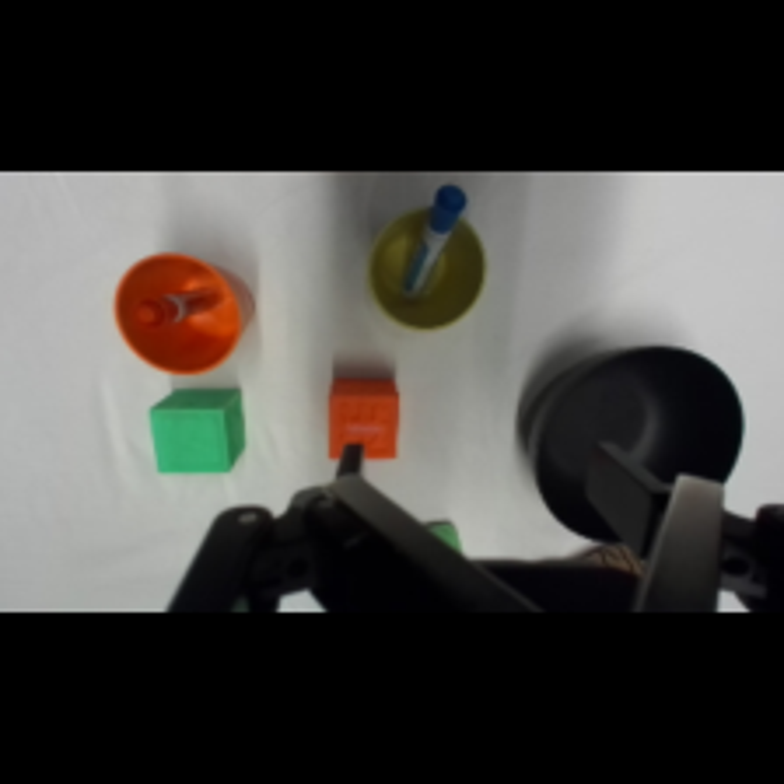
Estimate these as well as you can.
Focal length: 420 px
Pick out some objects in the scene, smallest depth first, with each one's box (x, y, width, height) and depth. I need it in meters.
blue marker: [402, 186, 67, 112], 0.222 m
orange cup: [116, 252, 140, 122], 0.257 m
yellow cup: [368, 210, 118, 122], 0.321 m
green block: [150, 388, 95, 84], 0.326 m
orange block: [329, 382, 70, 76], 0.332 m
black bowl: [525, 346, 221, 196], 0.395 m

